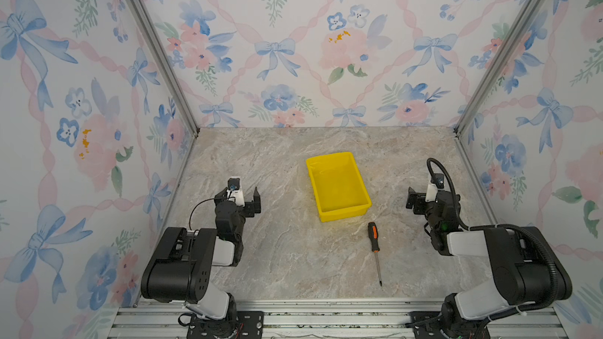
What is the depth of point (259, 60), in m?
1.01
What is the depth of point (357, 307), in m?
0.81
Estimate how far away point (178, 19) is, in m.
0.89
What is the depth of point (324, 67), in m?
1.03
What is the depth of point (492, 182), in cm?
105.0
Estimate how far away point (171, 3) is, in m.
0.86
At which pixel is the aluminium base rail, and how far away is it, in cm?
(292, 333), 75.1 cm
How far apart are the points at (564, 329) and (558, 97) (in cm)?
63.7
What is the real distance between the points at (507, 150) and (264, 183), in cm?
87.5
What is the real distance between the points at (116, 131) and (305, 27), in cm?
64.8
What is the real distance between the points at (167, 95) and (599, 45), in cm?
129.7
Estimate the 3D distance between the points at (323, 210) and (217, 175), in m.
0.45
